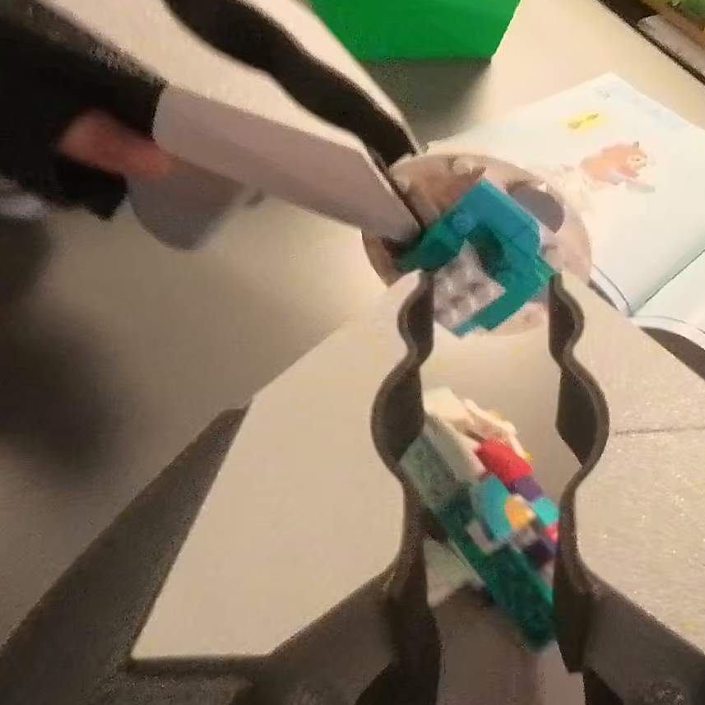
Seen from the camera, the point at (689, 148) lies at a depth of 14 inches.
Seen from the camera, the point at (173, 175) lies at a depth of 7 inches.
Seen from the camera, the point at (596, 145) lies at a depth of 13 inches.
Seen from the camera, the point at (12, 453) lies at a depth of 8 inches.
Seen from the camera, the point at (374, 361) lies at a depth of 4 inches.
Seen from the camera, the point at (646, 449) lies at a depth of 3 inches.
